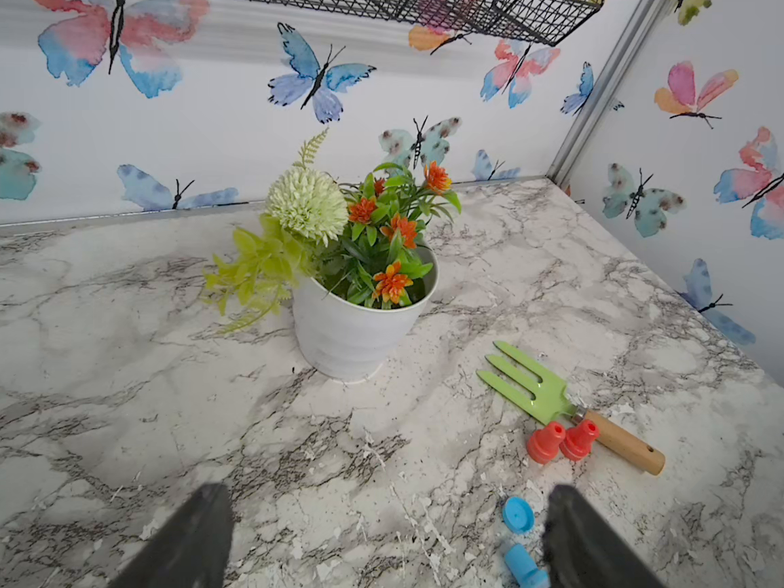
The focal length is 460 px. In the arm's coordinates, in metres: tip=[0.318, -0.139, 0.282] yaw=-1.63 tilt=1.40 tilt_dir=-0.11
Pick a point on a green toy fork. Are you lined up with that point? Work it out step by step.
Green toy fork: at (531, 386)
Where the gripper would land if it went straight down: below the image
Offset right in the image ≈ 0.242 m
Offset up in the image ≈ 0.258 m
Image right, in the arm's axes = (cos(yaw), sin(yaw)) = (cos(-1.63), sin(-1.63)) = (-0.059, -0.998)
Image up, in the arm's axes = (-sin(yaw), cos(yaw)) = (0.998, -0.059)
Move = offset right × image right + offset up × image up = 0.242 × (-0.059, -0.998) + 0.258 × (0.998, -0.059) = (0.243, -0.257) m
New position = tip + move = (0.318, -0.139) + (0.243, -0.257) = (0.561, -0.396) m
Length of the move = √(0.243² + (-0.257)²) = 0.354 m
Lined up (within 0.02 m)? 0.354 ≥ 0.02, so no
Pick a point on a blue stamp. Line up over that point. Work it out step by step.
Blue stamp: at (527, 568)
Where the gripper would land if it went straight down: below the image
Offset right in the image ≈ 0.190 m
Offset up in the image ≈ 0.091 m
Image right, in the arm's axes = (cos(yaw), sin(yaw)) = (cos(-1.63), sin(-1.63)) = (-0.059, -0.998)
Image up, in the arm's axes = (-sin(yaw), cos(yaw)) = (0.998, -0.059)
Move = offset right × image right + offset up × image up = 0.190 × (-0.059, -0.998) + 0.091 × (0.998, -0.059) = (0.080, -0.195) m
New position = tip + move = (0.318, -0.139) + (0.080, -0.195) = (0.398, -0.334) m
Length of the move = √(0.080² + (-0.195)²) = 0.211 m
Lined up to begin with (within 0.02 m)? 0.211 ≥ 0.02, so no
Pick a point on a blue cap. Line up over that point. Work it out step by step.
Blue cap: at (519, 513)
Where the gripper would land if it went straight down: below the image
Offset right in the image ≈ 0.196 m
Offset up in the image ≈ 0.133 m
Image right, in the arm's axes = (cos(yaw), sin(yaw)) = (cos(-1.63), sin(-1.63)) = (-0.059, -0.998)
Image up, in the arm's axes = (-sin(yaw), cos(yaw)) = (0.998, -0.059)
Move = offset right × image right + offset up × image up = 0.196 × (-0.059, -0.998) + 0.133 × (0.998, -0.059) = (0.121, -0.203) m
New position = tip + move = (0.318, -0.139) + (0.121, -0.203) = (0.439, -0.342) m
Length of the move = √(0.121² + (-0.203)²) = 0.236 m
Lined up to begin with (within 0.02 m)? 0.236 ≥ 0.02, so no
